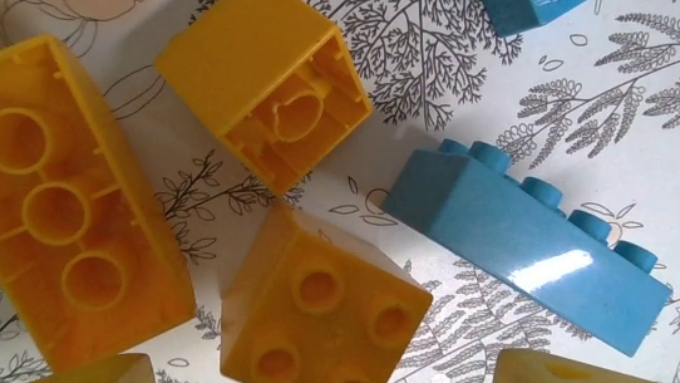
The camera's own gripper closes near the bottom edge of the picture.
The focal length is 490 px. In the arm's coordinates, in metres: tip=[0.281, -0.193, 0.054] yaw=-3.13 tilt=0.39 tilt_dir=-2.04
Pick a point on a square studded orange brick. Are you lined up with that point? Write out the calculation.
Square studded orange brick: at (324, 325)
Going straight down, the gripper lands at: (324, 373)
Gap right in the image: about 0.000 m
Gap up in the image: about 0.010 m
Image right, in the arm's axes = (cos(yaw), sin(yaw)) = (cos(-3.13), sin(-3.13)) = (-1.000, -0.012)
Image up, in the arm's axes = (-sin(yaw), cos(yaw)) = (0.012, -1.000)
Move = gap right * image right + gap up * image up = 0.000 * (-1.000, -0.012) + 0.010 * (0.012, -1.000) = (0.000, -0.010) m
Goal = tip + move = (0.281, -0.193) + (0.000, -0.010) = (0.281, -0.203) m
Length of the move = sqrt(0.000^2 + (-0.010)^2) = 0.010 m
Lined up (within 0.02 m)? 0.010 < 0.02, so yes
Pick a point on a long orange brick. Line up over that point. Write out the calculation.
Long orange brick: at (54, 206)
Going straight down, the gripper lands at: (324, 373)
Gap right in the image: about -0.053 m
Gap up in the image: about 0.033 m
Image right, in the arm's axes = (cos(yaw), sin(yaw)) = (cos(-3.13), sin(-3.13)) = (-1.000, -0.012)
Image up, in the arm's axes = (-sin(yaw), cos(yaw)) = (0.012, -1.000)
Move = gap right * image right + gap up * image up = -0.053 * (-1.000, -0.012) + 0.033 * (0.012, -1.000) = (0.053, -0.032) m
Goal = tip + move = (0.281, -0.193) + (0.053, -0.032) = (0.334, -0.225) m
Length of the move = sqrt(0.053^2 + (-0.032)^2) = 0.062 m
Lined up to begin with (within 0.02 m)? 0.062 >= 0.02, so no
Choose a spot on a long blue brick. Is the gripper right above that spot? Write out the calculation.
Long blue brick: at (531, 244)
Going straight down, the gripper lands at: (324, 373)
Gap right in the image: about 0.047 m
Gap up in the image: about 0.021 m
Image right, in the arm's axes = (cos(yaw), sin(yaw)) = (cos(-3.13), sin(-3.13)) = (-1.000, -0.012)
Image up, in the arm's axes = (-sin(yaw), cos(yaw)) = (0.012, -1.000)
Move = gap right * image right + gap up * image up = 0.047 * (-1.000, -0.012) + 0.021 * (0.012, -1.000) = (-0.047, -0.022) m
Goal = tip + move = (0.281, -0.193) + (-0.047, -0.022) = (0.234, -0.215) m
Length of the move = sqrt((-0.047)^2 + (-0.022)^2) = 0.052 m
Lined up (within 0.02 m)? 0.052 >= 0.02, so no
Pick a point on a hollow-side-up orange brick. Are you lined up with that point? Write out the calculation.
Hollow-side-up orange brick: at (267, 80)
Going straight down, the gripper lands at: (324, 373)
Gap right in the image: about -0.009 m
Gap up in the image: about 0.056 m
Image right, in the arm's axes = (cos(yaw), sin(yaw)) = (cos(-3.13), sin(-3.13)) = (-1.000, -0.012)
Image up, in the arm's axes = (-sin(yaw), cos(yaw)) = (0.012, -1.000)
Move = gap right * image right + gap up * image up = -0.009 * (-1.000, -0.012) + 0.056 * (0.012, -1.000) = (0.010, -0.056) m
Goal = tip + move = (0.281, -0.193) + (0.010, -0.056) = (0.291, -0.249) m
Length of the move = sqrt(0.010^2 + (-0.056)^2) = 0.057 m
Lined up (within 0.02 m)? 0.057 >= 0.02, so no
